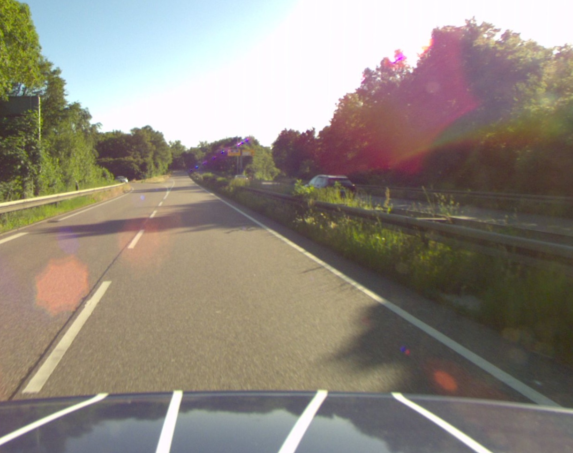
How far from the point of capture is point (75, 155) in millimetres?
30448

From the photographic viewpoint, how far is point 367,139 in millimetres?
61427

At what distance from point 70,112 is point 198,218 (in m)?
44.7

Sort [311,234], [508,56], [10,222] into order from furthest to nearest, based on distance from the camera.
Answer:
1. [508,56]
2. [10,222]
3. [311,234]

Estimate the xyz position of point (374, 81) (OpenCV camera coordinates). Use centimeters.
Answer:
(1535, -2717, 8372)

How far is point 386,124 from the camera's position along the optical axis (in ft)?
196

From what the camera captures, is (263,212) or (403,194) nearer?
(263,212)

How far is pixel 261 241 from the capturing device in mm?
10364

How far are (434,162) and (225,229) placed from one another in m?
34.8

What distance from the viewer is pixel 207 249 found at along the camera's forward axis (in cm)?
924

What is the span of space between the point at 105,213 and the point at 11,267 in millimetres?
10268

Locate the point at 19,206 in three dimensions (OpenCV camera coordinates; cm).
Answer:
(-865, -56, 1229)

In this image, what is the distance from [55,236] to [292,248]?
6.57 m

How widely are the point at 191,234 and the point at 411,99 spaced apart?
28040 mm

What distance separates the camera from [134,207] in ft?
66.1

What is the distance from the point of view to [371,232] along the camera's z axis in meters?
9.83

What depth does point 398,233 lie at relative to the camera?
8133 mm

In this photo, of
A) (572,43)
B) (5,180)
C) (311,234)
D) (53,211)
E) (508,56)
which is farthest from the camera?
(572,43)

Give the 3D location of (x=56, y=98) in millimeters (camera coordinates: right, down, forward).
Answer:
(-30382, -16721, 49809)

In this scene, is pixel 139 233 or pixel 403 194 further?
pixel 403 194

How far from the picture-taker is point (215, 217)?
605 inches

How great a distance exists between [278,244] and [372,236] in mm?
1982

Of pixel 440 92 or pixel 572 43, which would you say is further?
pixel 572 43
